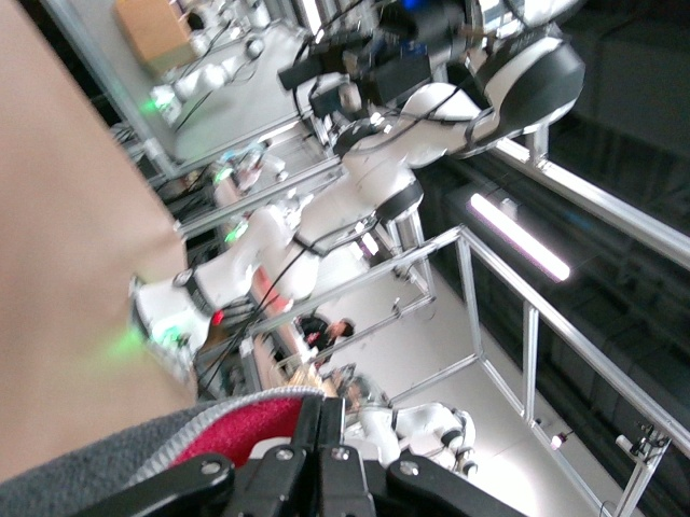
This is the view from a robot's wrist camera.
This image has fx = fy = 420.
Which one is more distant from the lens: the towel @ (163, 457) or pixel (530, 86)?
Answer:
My answer is pixel (530, 86).
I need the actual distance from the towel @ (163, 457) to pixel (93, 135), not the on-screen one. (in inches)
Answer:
53.8 inches or so.
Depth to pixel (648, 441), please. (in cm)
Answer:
Roughly 124.5 centimeters.
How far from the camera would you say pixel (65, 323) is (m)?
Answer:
The camera is 0.678 meters from pixel (65, 323).
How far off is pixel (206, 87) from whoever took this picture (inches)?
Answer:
Its depth is about 98.9 inches.
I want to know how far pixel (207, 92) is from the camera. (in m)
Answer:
The camera is 2.551 meters from pixel (207, 92).
